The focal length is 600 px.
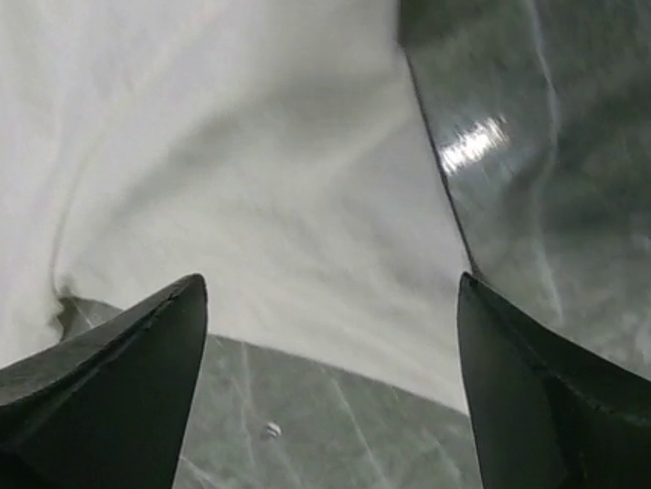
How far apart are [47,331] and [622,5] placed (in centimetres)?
29.8

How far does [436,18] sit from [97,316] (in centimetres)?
21.5

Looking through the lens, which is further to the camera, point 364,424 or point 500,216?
point 364,424

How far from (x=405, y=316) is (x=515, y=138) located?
0.242ft

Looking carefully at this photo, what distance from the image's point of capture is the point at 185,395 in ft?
0.44

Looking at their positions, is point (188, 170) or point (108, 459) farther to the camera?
point (188, 170)

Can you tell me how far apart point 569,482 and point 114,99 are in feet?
0.57

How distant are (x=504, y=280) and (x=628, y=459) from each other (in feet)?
0.38

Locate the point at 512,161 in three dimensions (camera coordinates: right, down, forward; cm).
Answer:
(4.6, -2.1, 14.6)

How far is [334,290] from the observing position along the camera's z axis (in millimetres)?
201

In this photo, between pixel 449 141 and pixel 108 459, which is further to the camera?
pixel 449 141

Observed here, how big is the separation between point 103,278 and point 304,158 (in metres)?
0.13

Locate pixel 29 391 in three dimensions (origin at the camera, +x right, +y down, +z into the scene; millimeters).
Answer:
(-39, 19, 81)

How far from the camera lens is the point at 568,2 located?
119 millimetres

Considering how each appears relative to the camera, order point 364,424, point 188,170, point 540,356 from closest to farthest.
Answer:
point 540,356, point 188,170, point 364,424

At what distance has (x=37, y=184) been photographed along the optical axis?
0.24 metres

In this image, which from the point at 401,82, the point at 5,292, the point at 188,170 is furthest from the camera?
the point at 5,292

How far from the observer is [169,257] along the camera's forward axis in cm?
23.1

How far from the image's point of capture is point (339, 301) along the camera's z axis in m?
0.20

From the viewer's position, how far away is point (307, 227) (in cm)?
19.0

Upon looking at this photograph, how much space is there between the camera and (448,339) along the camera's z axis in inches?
7.53

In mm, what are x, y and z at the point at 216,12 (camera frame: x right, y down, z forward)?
(-29, -62, 158)

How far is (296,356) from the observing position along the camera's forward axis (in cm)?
23.2
